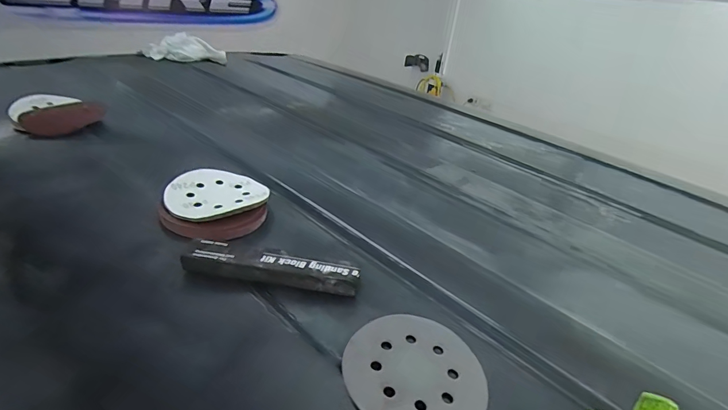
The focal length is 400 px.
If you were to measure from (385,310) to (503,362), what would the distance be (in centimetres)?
11.4

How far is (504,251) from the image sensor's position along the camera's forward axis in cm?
48.8

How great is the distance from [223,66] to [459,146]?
2.509 ft

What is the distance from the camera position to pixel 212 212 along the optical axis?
470 millimetres

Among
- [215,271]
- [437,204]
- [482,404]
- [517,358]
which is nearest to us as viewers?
[482,404]

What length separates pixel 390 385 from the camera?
31.8 centimetres

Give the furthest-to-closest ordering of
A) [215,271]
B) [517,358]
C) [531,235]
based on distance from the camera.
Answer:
[531,235]
[215,271]
[517,358]

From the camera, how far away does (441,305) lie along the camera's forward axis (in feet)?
1.325

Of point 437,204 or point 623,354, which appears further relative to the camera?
point 437,204

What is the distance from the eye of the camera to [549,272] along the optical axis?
46.5cm

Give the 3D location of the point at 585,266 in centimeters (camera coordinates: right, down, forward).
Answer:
(27.0, 7.5, 49.3)

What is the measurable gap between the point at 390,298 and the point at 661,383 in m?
0.247

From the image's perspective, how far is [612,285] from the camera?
1.549ft

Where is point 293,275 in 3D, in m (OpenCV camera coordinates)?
(-0.069, 0.068, 0.392)

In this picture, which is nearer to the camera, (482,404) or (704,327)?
(482,404)

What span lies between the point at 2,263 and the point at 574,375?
0.616 metres

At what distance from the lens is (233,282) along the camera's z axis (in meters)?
0.393

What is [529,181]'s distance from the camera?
702 mm

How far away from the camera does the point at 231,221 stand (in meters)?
0.469

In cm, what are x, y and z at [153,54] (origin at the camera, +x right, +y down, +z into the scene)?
(-59.2, -42.4, 113.7)

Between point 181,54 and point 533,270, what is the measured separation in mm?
1138

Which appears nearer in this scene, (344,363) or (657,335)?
(344,363)

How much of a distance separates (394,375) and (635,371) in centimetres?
22.2
